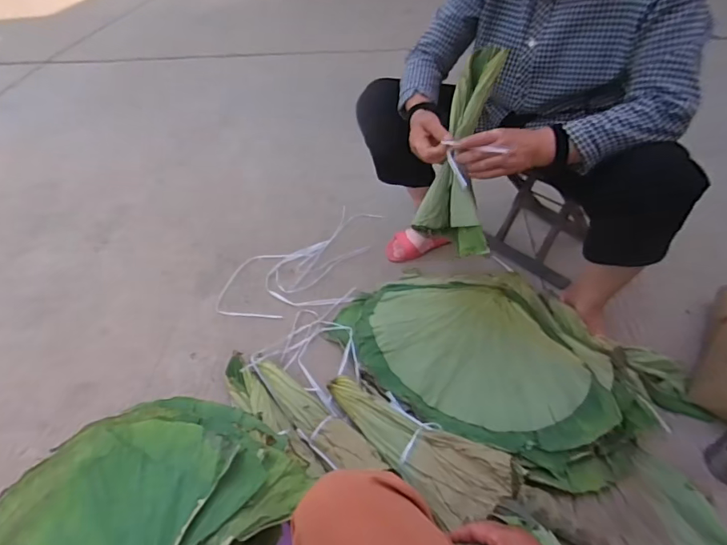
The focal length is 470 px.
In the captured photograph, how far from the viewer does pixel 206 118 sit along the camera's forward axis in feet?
8.23

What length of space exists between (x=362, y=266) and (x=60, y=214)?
4.061 ft

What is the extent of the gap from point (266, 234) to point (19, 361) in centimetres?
79.1

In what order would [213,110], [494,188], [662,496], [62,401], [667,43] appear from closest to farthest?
[667,43]
[662,496]
[62,401]
[494,188]
[213,110]

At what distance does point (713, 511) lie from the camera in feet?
3.17

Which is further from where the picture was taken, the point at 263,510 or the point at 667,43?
the point at 667,43

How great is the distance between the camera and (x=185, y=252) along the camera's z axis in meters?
1.48

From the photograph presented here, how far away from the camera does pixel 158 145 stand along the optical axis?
2257 mm

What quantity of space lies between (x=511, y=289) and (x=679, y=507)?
20.74 inches

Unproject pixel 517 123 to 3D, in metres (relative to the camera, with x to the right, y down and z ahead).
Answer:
(0.344, -0.342, 1.117)

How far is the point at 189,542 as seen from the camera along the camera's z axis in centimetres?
61.8

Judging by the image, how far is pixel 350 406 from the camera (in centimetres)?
104.7

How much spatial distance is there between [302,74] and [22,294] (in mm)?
1786

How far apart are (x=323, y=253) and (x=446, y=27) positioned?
2.351 ft

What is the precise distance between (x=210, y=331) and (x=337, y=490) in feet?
2.71

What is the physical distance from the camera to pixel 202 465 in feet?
2.38

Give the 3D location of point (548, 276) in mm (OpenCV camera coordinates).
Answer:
(532, 9, 1463)

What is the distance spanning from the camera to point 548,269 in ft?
4.93

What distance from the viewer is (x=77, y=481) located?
692 mm

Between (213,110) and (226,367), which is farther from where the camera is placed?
(213,110)

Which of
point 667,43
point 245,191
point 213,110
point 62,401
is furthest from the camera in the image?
point 213,110

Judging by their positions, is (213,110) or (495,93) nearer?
(495,93)

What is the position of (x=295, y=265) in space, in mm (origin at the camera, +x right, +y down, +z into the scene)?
(-216, -24, 1446)
